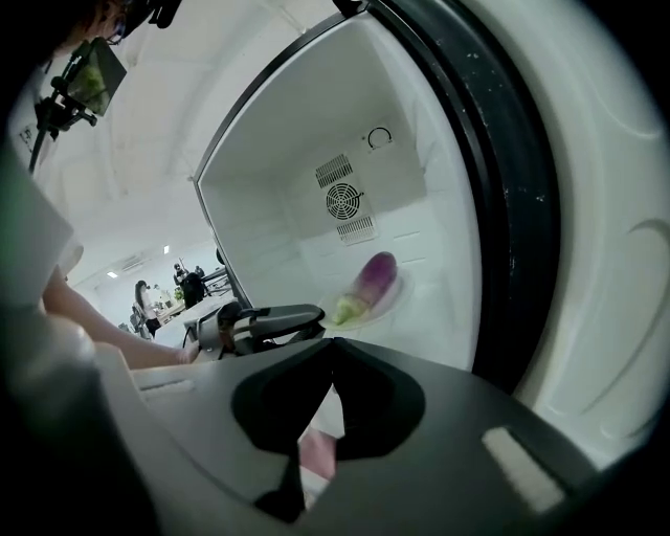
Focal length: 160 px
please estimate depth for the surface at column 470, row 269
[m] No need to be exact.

0.11

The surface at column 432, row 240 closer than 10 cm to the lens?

no

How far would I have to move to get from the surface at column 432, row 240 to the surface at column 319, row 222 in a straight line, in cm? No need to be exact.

28

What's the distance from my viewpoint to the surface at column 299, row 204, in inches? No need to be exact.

16

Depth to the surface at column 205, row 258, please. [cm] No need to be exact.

394

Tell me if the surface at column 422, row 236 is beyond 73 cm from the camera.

no

